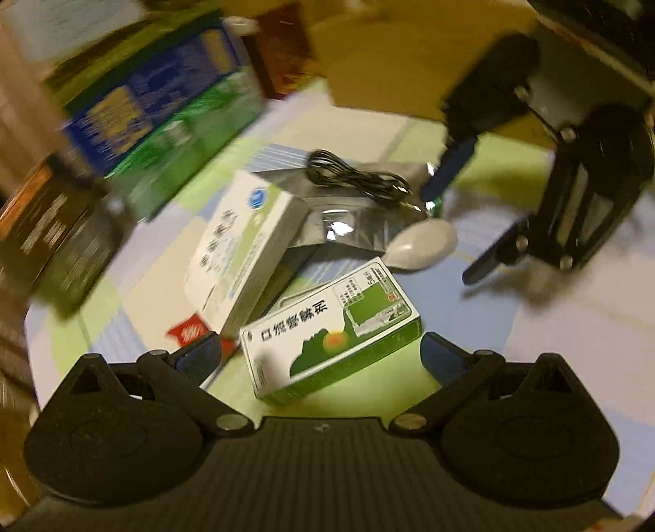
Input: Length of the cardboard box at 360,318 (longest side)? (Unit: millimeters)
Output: 111 millimeters
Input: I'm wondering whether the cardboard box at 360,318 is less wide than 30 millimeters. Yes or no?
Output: no
